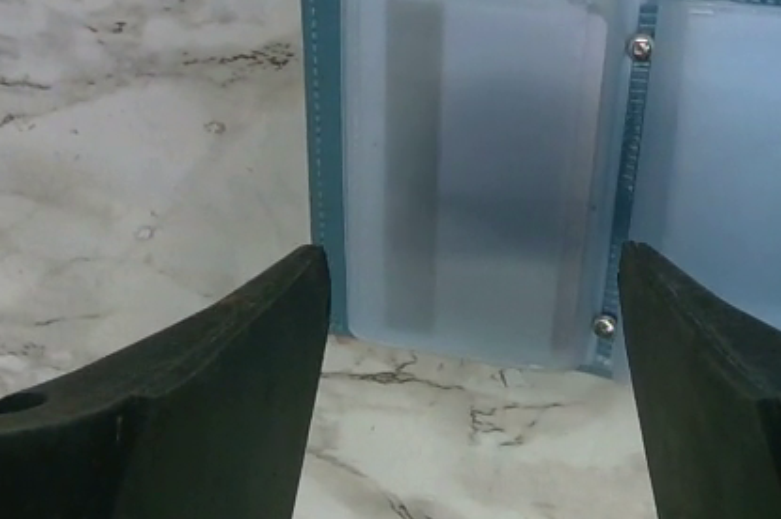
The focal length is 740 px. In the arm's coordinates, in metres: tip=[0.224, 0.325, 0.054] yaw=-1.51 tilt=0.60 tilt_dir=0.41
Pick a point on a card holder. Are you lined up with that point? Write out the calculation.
Card holder: at (516, 123)
Spot straight below the gripper: (505, 208)
Error right in the image: about 0.003 m
Error up in the image: about 0.021 m
Image right, in the arm's axes = (cos(yaw), sin(yaw)) = (cos(-1.51), sin(-1.51)) = (0.061, -0.998)
Image up, in the arm's axes = (-sin(yaw), cos(yaw)) = (0.998, 0.061)
Move = error right * image right + error up * image up = 0.003 * (0.061, -0.998) + 0.021 * (0.998, 0.061) = (0.021, -0.002) m
New position = tip + move = (0.224, 0.325) + (0.021, -0.002) = (0.245, 0.323) m
Distance to move = sqrt(0.021^2 + (-0.002)^2) = 0.021 m
Lined up (within 0.02 m)? 0.021 >= 0.02, so no
